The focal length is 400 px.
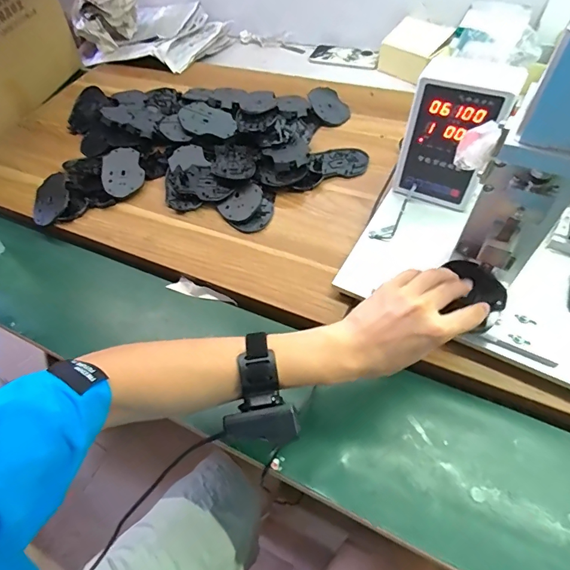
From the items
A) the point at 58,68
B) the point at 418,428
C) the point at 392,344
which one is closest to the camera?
the point at 392,344

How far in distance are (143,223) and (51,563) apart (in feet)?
3.183

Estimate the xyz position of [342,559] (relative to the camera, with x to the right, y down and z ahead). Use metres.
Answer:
(0.072, 0.359, 0.551)

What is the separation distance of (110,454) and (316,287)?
958mm

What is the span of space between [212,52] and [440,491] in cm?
113.0

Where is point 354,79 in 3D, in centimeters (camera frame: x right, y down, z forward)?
(17.1, -51.7, 101.7)

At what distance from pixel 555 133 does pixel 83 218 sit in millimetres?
629

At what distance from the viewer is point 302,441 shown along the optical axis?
1.552 feet

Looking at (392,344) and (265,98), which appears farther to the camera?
(265,98)

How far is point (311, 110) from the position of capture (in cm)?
80.3

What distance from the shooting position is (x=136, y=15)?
1.093m

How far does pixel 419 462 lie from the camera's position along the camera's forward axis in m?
0.464

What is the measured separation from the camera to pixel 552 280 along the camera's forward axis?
1.742ft

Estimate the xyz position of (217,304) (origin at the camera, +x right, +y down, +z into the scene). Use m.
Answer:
(-0.101, 0.028, 0.582)

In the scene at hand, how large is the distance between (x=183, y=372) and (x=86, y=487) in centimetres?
101.7

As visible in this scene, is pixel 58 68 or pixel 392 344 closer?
pixel 392 344

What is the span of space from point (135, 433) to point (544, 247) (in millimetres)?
1116

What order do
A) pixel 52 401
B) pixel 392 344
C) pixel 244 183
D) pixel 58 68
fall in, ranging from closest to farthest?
pixel 52 401
pixel 392 344
pixel 244 183
pixel 58 68

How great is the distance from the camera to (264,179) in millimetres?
678

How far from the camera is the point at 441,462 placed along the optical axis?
1.517ft

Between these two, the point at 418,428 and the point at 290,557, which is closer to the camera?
the point at 418,428

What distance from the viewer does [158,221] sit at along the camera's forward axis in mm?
638

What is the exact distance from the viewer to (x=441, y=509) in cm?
43.4
